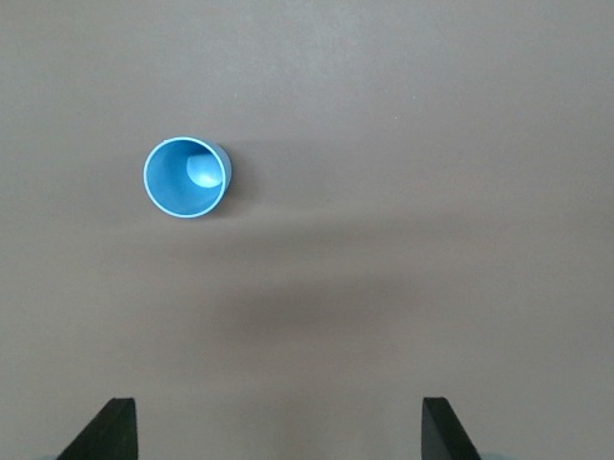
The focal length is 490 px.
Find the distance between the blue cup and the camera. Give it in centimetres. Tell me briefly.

Close to 56.4 centimeters.

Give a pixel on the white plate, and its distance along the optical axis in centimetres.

The camera can't see the white plate from here.

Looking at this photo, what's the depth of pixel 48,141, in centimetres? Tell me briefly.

It's about 56.9 centimeters away.

